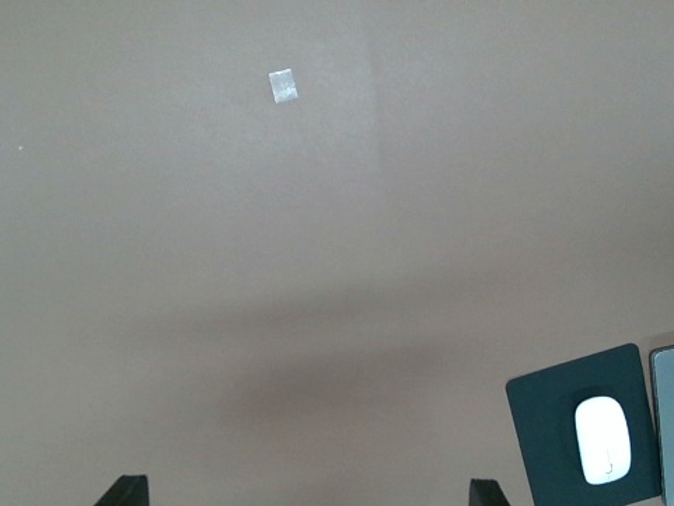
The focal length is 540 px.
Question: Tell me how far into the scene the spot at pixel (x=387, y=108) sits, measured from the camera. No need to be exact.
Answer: It's about 23 in away.

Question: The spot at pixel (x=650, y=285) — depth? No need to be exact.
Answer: Maybe 24 in.

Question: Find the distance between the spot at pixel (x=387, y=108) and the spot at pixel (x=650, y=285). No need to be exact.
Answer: Straight line: 14 in.

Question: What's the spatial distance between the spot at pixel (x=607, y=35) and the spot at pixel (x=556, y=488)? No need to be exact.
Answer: That's roughly 20 in.

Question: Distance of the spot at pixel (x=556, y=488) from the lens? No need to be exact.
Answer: Close to 25 in.

